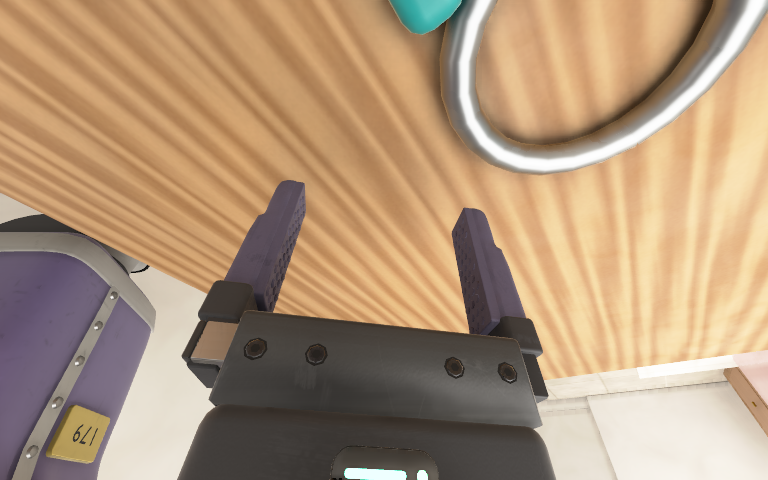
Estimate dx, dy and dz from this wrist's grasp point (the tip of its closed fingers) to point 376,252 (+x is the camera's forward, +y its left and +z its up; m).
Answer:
(0.075, 0.005, -0.023)

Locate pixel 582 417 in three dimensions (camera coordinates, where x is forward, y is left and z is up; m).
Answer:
(2.818, -1.945, -1.739)

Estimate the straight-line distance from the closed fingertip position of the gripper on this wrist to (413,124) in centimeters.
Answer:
4.3

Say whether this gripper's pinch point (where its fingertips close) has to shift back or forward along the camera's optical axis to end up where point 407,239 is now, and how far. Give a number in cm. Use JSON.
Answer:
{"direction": "forward", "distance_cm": 6.3}

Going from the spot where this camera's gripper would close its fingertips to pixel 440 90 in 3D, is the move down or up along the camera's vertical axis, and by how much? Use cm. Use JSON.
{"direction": "up", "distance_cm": 5.0}

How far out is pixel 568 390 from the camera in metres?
2.774

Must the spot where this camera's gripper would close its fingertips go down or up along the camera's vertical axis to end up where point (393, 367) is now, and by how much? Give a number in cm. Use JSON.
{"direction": "down", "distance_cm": 4.2}

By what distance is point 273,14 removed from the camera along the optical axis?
10.7cm

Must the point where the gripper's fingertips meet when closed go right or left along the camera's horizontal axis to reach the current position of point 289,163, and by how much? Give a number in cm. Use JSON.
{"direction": "left", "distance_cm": 5.0}

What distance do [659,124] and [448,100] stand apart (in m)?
0.085

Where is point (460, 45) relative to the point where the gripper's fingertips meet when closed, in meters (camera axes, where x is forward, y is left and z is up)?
(-0.030, -0.027, 0.053)

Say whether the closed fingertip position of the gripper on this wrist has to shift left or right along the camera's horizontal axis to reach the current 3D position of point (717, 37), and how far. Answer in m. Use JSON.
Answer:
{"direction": "right", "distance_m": 0.112}

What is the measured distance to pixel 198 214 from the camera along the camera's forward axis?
0.186 metres

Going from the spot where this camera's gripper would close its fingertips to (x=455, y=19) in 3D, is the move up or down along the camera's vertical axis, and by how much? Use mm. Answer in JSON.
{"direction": "up", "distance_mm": 60}

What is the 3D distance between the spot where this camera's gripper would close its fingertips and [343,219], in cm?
5.8

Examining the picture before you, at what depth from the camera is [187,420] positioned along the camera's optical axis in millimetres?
1203

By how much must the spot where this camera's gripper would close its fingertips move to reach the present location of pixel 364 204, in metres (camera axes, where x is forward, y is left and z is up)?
(0.043, 0.011, 0.007)

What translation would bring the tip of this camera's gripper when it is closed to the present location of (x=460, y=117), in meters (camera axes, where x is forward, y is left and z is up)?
(-0.012, -0.032, 0.036)
